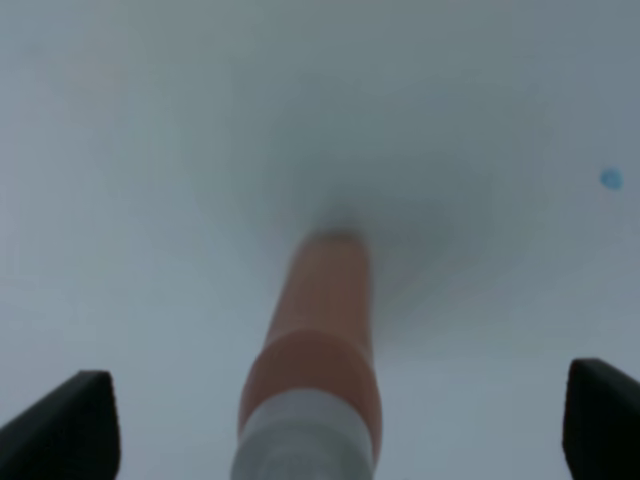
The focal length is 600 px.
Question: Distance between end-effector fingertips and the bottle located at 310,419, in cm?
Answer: roughly 0.8 cm

